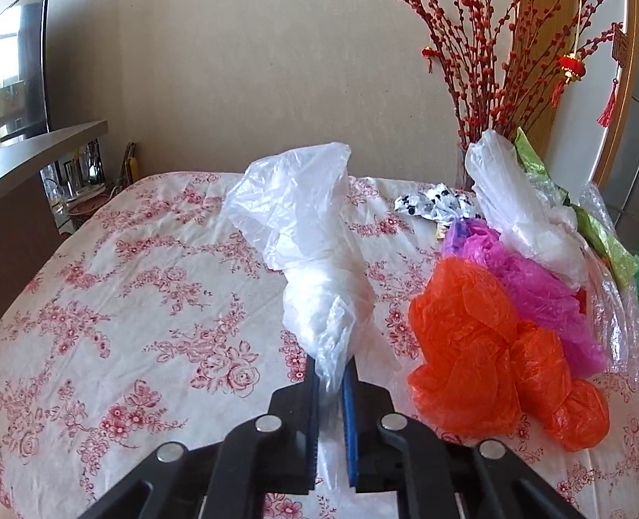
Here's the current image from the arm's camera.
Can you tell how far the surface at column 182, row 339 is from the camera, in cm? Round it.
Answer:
18 centimeters
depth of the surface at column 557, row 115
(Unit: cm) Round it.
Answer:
60 centimeters
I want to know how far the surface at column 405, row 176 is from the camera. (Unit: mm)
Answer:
793 millimeters
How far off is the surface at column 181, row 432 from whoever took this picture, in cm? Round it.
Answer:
13 centimeters
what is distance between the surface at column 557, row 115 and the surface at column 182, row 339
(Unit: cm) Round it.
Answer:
92 centimeters
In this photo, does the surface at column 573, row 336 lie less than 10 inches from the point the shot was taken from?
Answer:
yes
